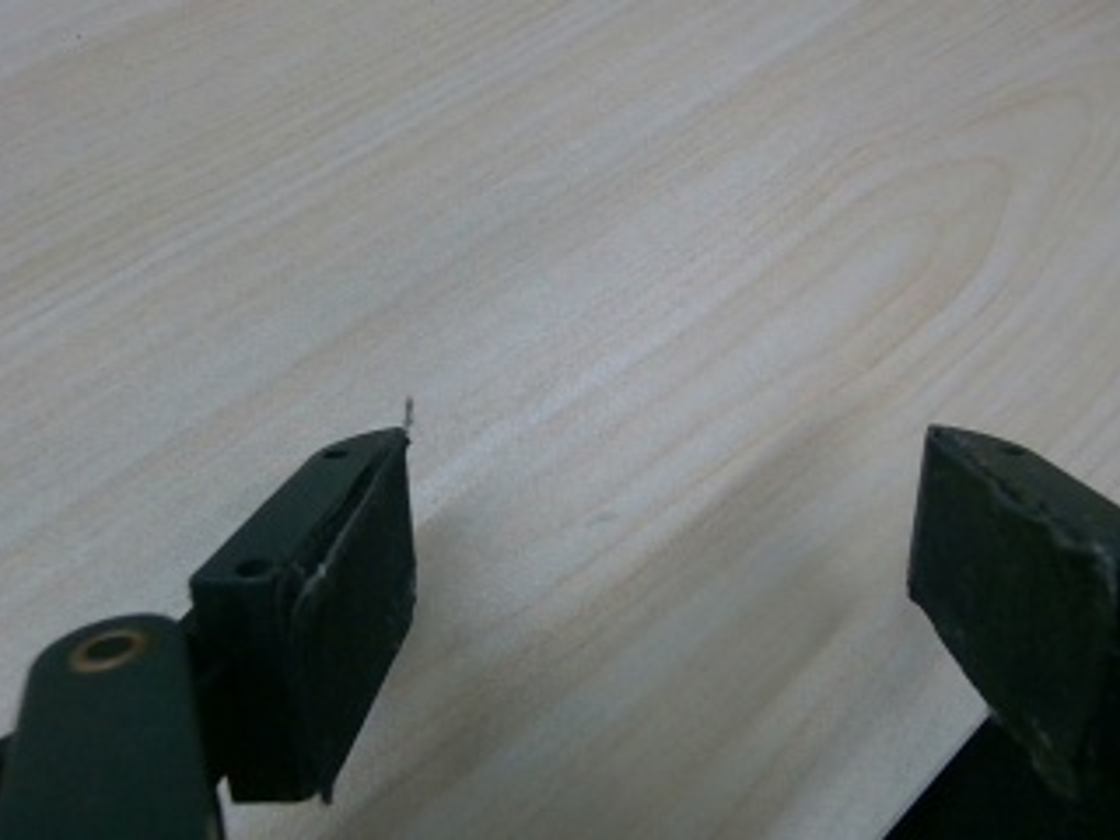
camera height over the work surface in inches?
4.5
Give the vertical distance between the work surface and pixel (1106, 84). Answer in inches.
0.0
